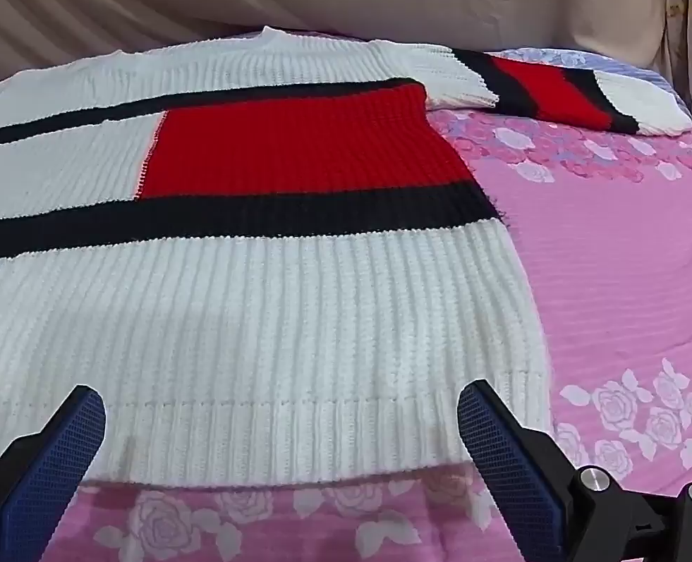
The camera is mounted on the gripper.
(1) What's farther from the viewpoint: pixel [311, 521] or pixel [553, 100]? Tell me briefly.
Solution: Pixel [553, 100] is further away.
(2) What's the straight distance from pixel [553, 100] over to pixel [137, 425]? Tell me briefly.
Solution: Looks like 49.2 cm.
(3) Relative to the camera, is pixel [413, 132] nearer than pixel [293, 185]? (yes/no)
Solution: no
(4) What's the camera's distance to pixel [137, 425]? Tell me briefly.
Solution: Somewhere near 14.0 cm.
